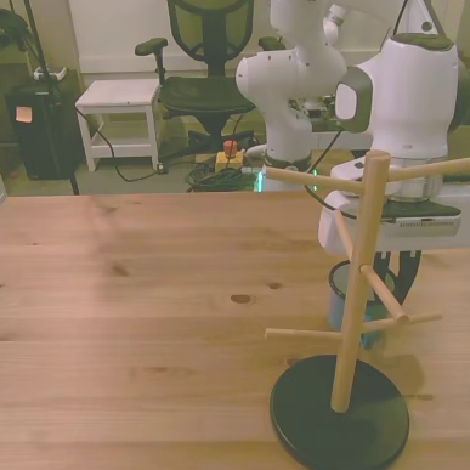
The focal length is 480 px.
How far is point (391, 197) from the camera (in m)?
0.574
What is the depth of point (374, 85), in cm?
56.4
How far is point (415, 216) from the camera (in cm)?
58.7
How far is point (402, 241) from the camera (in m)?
0.594
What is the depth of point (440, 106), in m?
0.515
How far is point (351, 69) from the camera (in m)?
0.613
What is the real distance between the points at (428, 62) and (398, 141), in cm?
8.7
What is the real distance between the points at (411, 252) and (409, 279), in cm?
4.0
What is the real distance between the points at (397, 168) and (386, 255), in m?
0.124
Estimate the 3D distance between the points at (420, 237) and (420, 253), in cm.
2.7
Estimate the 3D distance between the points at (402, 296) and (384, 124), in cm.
23.2
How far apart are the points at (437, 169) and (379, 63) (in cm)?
14.0
